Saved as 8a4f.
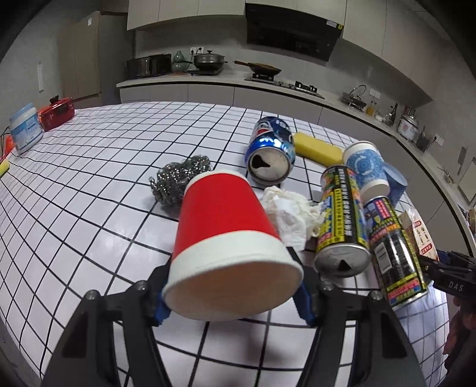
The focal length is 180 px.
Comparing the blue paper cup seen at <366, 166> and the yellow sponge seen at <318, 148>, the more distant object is the yellow sponge.
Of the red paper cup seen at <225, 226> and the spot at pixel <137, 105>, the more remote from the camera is the spot at pixel <137, 105>.
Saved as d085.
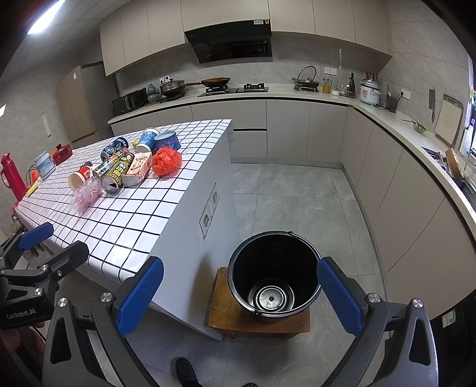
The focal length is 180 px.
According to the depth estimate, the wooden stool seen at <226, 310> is 22.2 inches from the camera.
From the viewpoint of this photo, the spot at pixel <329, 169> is 73.6 inches away.
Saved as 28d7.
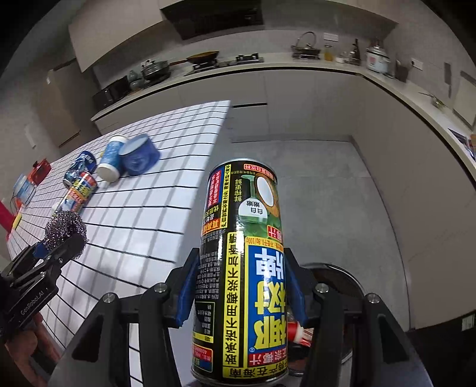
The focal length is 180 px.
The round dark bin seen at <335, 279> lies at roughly 13.2 inches from the camera.
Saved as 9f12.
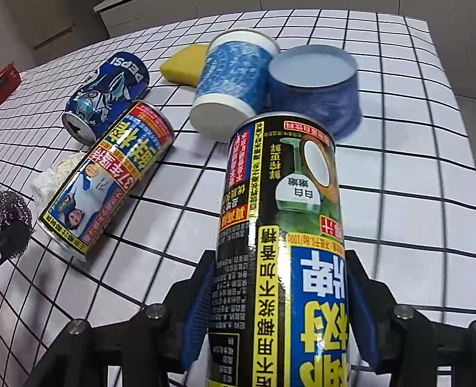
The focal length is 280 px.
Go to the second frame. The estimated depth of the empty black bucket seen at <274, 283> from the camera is 24.4 inches.
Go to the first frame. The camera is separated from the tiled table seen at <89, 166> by 9.2 inches.
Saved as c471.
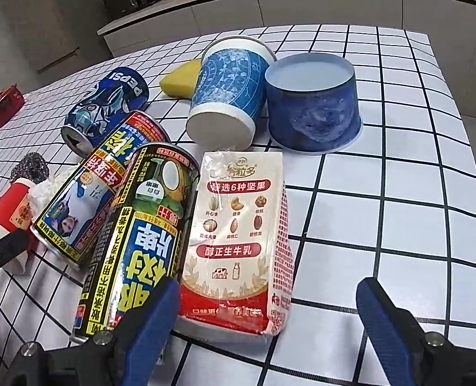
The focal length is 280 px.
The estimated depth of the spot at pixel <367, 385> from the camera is 4.0 inches.
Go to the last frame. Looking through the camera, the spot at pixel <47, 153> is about 14.5 inches away.
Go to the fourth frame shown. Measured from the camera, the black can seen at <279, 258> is 3.4 inches away.
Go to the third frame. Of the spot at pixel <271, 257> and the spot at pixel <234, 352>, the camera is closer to the spot at pixel <234, 352>.
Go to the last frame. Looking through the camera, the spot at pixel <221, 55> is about 8.4 inches away.
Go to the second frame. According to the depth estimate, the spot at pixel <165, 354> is 28.2 inches from the camera.
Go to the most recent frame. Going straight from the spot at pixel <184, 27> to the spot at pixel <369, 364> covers 75.2 inches.
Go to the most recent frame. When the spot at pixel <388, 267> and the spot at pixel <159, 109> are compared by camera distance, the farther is the spot at pixel <159, 109>.
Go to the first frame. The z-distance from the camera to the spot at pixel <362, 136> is 51.4 inches.
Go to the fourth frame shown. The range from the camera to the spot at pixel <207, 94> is 7.8 inches.
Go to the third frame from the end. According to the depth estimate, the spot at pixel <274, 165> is 60.2 inches from the camera.
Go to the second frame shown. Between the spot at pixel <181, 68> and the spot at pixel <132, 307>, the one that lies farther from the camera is the spot at pixel <181, 68>.
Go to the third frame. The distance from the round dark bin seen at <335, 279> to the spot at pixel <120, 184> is 19.3 inches.
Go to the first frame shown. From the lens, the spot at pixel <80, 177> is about 8.5 inches away.
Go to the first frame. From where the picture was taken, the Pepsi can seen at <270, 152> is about 7.9 inches away.
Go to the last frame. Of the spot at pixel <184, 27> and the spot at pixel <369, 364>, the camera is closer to the spot at pixel <369, 364>.
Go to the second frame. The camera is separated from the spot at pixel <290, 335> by 25.9 inches.
